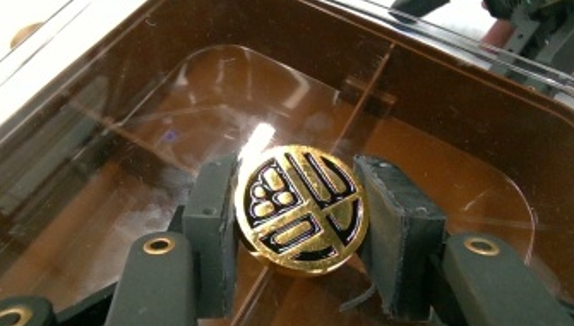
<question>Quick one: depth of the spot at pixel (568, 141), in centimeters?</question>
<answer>20.2 cm</answer>
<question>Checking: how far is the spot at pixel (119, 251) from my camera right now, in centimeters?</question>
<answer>19.0 cm</answer>
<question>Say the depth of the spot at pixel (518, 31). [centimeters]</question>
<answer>22.7 cm</answer>
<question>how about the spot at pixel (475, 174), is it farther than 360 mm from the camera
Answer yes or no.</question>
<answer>No</answer>
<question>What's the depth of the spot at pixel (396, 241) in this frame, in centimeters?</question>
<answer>7.7 cm</answer>
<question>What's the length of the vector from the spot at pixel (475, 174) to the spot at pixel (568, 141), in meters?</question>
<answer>0.050 m</answer>
